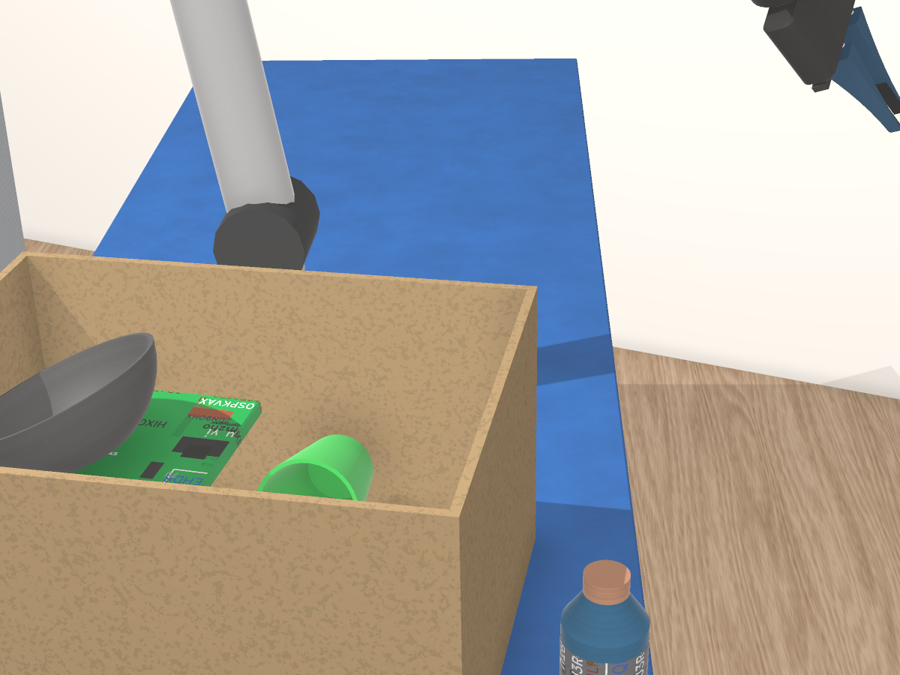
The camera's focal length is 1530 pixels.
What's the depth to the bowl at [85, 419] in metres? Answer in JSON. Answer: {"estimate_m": 1.00}
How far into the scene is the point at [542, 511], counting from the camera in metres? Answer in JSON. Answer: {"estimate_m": 1.24}
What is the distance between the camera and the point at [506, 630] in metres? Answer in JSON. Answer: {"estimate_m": 1.07}
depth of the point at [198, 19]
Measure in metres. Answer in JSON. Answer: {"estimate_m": 1.20}
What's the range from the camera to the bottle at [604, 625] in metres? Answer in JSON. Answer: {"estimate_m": 0.96}
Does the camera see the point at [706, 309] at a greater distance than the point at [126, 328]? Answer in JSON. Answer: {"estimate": true}
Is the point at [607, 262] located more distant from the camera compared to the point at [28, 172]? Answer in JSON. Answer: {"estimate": false}
